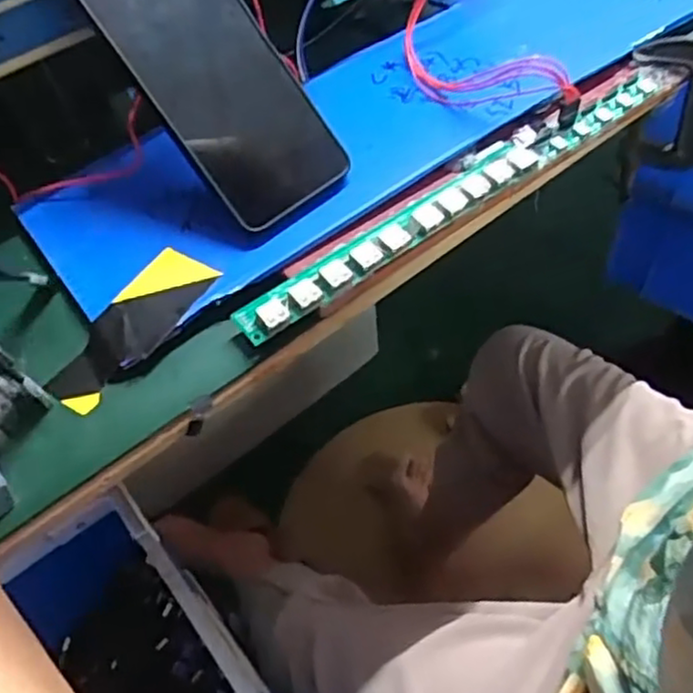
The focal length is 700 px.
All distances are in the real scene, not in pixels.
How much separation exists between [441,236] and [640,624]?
0.25 m

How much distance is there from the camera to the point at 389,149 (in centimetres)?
41.3

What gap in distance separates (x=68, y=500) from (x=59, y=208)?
0.603 ft

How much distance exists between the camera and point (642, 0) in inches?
20.07

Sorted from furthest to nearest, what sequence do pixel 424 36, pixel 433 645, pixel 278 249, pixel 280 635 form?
1. pixel 280 635
2. pixel 433 645
3. pixel 424 36
4. pixel 278 249

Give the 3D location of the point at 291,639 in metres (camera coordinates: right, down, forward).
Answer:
(-0.048, 0.259, 0.622)

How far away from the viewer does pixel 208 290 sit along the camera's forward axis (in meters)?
0.37

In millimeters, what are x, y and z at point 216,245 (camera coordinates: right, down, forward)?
(-72, -56, 384)

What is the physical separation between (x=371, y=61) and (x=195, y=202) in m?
0.17

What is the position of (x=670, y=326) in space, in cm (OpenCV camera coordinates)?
(57.0, -3.6, 123.0)

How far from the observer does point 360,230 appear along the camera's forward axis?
389 mm

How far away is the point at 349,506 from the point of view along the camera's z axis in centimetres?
103.8

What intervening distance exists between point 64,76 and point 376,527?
74.0 centimetres

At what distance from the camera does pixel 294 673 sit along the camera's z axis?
0.60 metres

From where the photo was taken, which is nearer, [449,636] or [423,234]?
[423,234]

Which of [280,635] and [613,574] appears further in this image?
[280,635]

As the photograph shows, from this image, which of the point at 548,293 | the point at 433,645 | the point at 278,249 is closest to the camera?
the point at 278,249

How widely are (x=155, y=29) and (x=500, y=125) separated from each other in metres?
0.20

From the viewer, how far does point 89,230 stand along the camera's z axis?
40.3cm

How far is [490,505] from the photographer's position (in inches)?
35.31

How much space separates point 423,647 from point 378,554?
40.7 cm

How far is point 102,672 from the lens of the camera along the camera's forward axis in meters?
0.62

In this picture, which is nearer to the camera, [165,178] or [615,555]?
[165,178]
